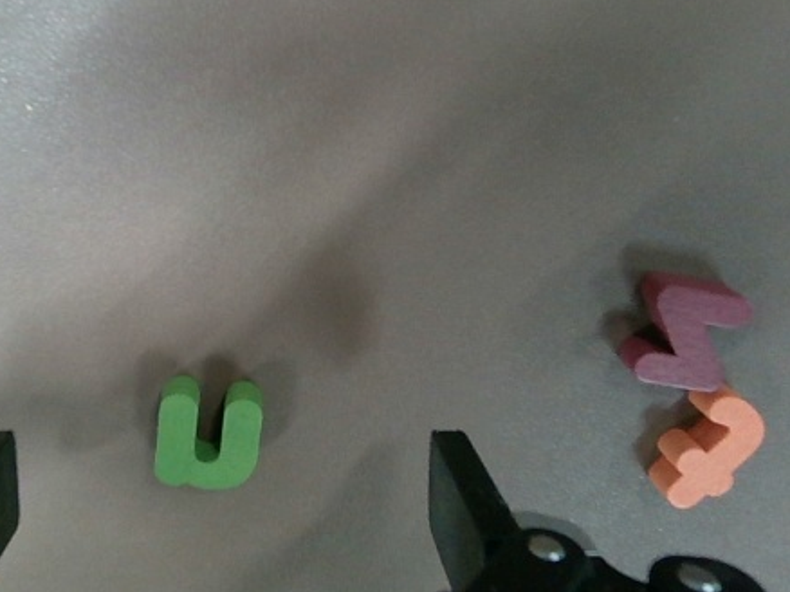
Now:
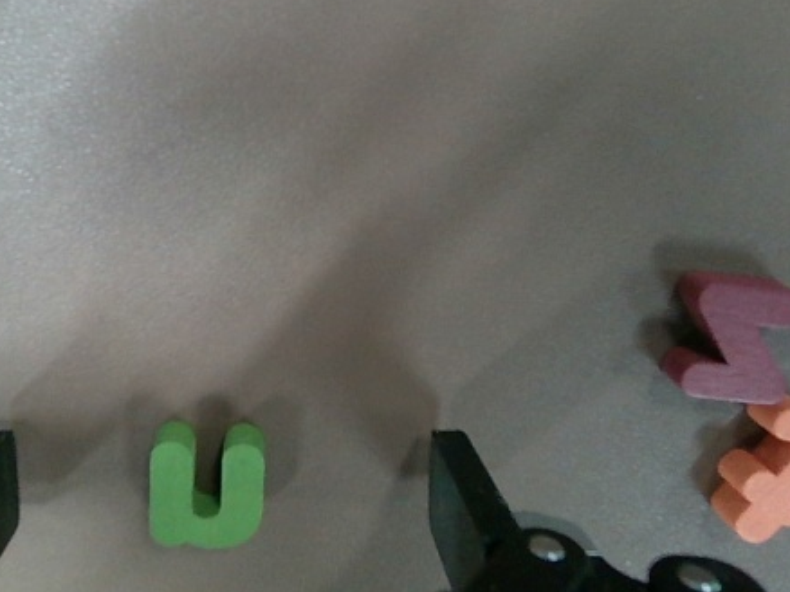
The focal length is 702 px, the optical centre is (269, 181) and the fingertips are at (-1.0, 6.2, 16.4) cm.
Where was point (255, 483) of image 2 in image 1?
[252, 435]
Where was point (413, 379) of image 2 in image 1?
[398, 352]
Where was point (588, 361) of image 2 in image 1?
[555, 345]
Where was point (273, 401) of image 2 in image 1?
[271, 363]
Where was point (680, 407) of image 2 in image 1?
[631, 389]
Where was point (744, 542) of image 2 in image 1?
[672, 507]
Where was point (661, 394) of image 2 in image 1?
[615, 377]
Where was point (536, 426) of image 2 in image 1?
[504, 399]
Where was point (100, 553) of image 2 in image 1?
[106, 489]
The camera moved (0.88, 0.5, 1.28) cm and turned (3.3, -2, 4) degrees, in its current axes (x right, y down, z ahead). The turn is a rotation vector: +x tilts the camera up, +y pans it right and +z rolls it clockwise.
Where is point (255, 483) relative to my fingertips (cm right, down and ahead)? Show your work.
Match in image 1: (252, 435)
Lens distortion: small
Corrected for the turn = (252, 435) rotated by (-3.3, 2, -4) degrees = (296, 482)
Shift in x = 296 - 255 = 41 px
Pixels from centre = 296 - 269 = 27 px
Depth = (focal length · move right - pixels from centre · move ahead) / shift = (702 · 0.88 - 27 · 1.28) / 41 = (617.76 - 34.56) / 41 = 583.2 / 41 = 14.2 cm
Right of the camera = (x - centre x) · depth / focal length = (255 - 269) · 14.2 / 702 = -0.3 cm
Down from the camera = (y - centre y) · depth / focal length = (483 - 181) · 14.2 / 702 = 6.1 cm
From the fingertips = (right, down, depth) - fingertips = (-0.3, 6.1, 14.2) - (-1.0, 6.2, 16.4) = (0.7, -0.1, -2.2) cm
If I closed now, would that point be between the fingertips? yes
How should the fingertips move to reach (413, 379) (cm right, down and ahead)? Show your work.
Match in image 1: (398, 352)
Lens distortion: small
Corrected for the turn = (398, 352) rotated by (-3.3, 2, -4) degrees = (439, 386)
Shift in x = 439 - 413 = 26 px
Pixels from centre = 439 - 269 = 170 px
Depth = (focal length · move right - pixels from centre · move ahead) / shift = (702 · 0.88 - 170 · 1.28) / 26 = (617.76 - 217.6) / 26 = 400.16 / 26 = 15.4 cm
Right of the camera = (x - centre x) · depth / focal length = (413 - 269) · 15.4 / 702 = 3.2 cm
Down from the camera = (y - centre y) · depth / focal length = (379 - 181) · 15.4 / 702 = 4.3 cm
From the fingertips = (right, down, depth) - fingertips = (3.2, 4.3, 15.4) - (-1.0, 6.2, 16.4) = (4.2, -1.9, -1.0) cm
If I closed now, would that point be between the fingertips? no
